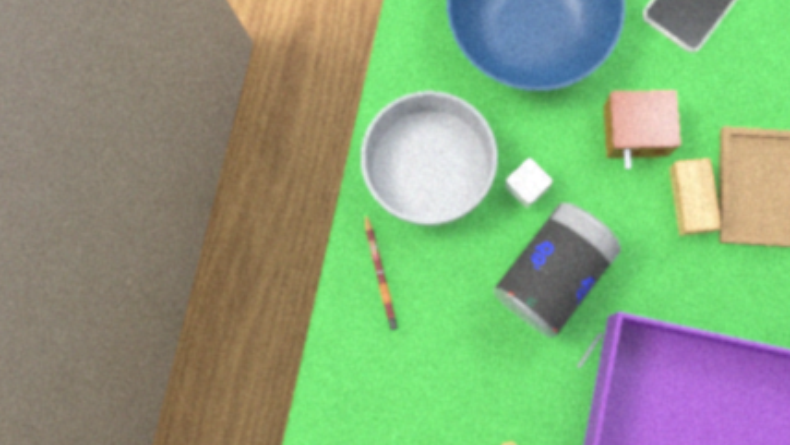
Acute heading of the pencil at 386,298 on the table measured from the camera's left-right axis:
76 degrees
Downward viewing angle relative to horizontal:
79 degrees
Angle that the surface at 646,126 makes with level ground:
0 degrees
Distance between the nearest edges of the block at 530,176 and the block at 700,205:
12.3 centimeters
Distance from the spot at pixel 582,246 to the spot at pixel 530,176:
9.6 centimeters
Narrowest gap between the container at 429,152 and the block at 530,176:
1.4 centimeters
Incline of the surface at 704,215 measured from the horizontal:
0 degrees
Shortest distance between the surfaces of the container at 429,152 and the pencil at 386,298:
1.9 centimeters
